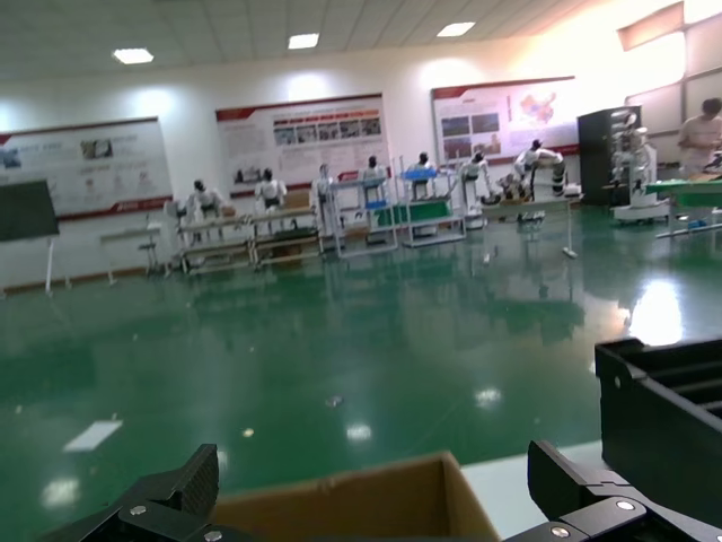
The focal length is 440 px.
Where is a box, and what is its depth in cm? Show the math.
Location: (417, 497)
Edge pixels: (237, 496), (475, 497)
Size in pixels = sqrt((475 - 237)^2 + (497 - 496)^2) = 238 px
True size: about 19.7 cm
Distance = focal length * true size / size in pixels = 440 * 19.7 / 238 = 36.4 cm
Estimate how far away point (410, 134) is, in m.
8.10
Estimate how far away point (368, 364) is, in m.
2.72
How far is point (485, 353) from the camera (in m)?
2.65
